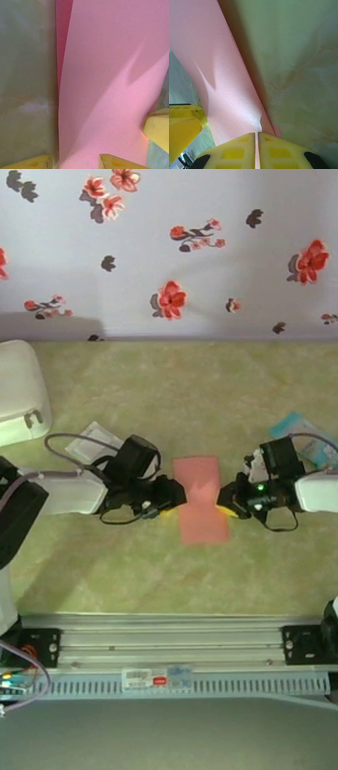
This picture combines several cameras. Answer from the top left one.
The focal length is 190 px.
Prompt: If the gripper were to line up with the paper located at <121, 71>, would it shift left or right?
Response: right

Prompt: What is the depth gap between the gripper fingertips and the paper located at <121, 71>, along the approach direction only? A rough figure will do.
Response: 4 cm

